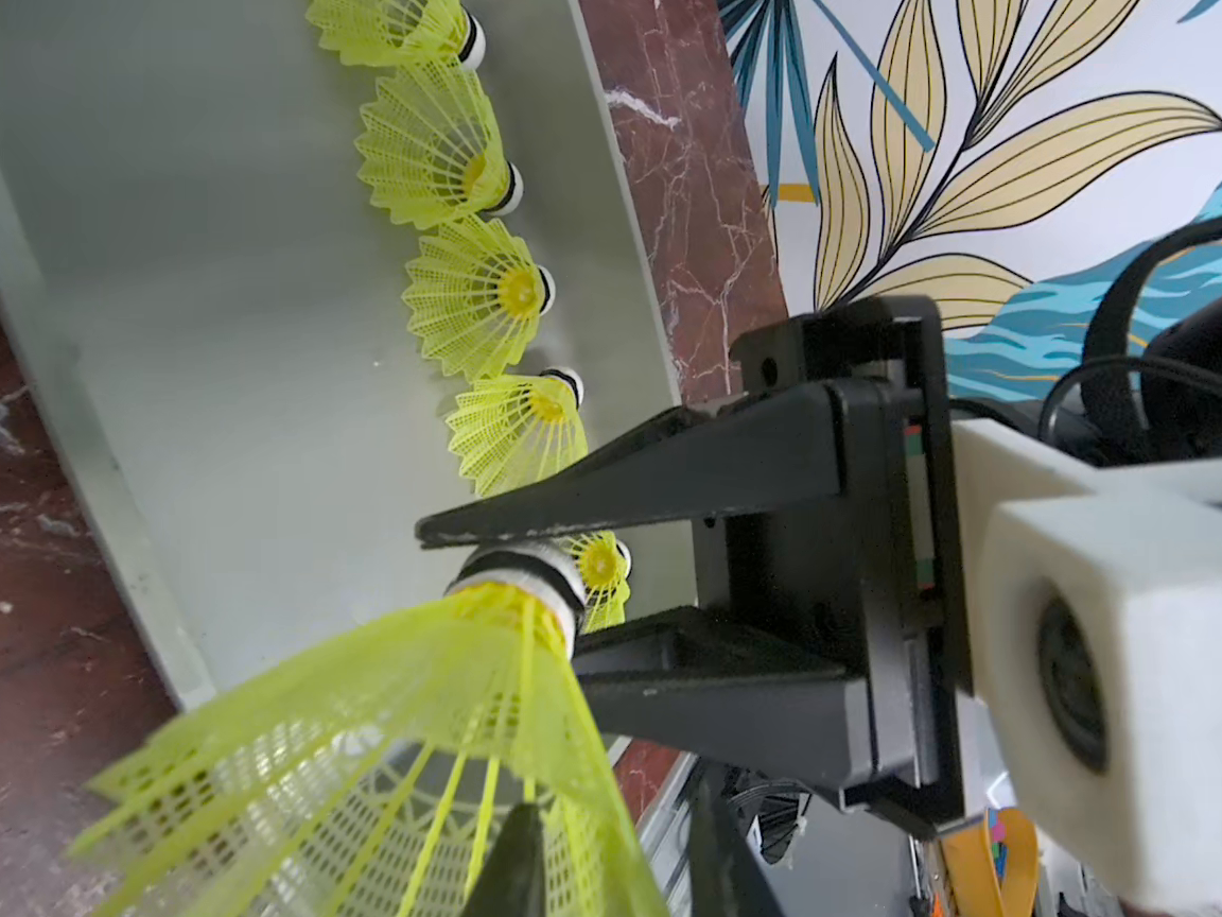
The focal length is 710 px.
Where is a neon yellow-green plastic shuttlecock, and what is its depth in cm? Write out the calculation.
Pixel: (516, 421)
Edges: (451, 441), (582, 423)
Span in the image = √((582 - 451)² + (441 - 423)²) = 132 px
True span ≈ 6.3 cm
Distance from the camera = focal length · true span / span in the image = 710 · 6.3 / 132 = 33.9 cm
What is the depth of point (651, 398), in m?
0.376
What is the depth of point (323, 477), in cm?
27.2
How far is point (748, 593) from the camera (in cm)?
17.5
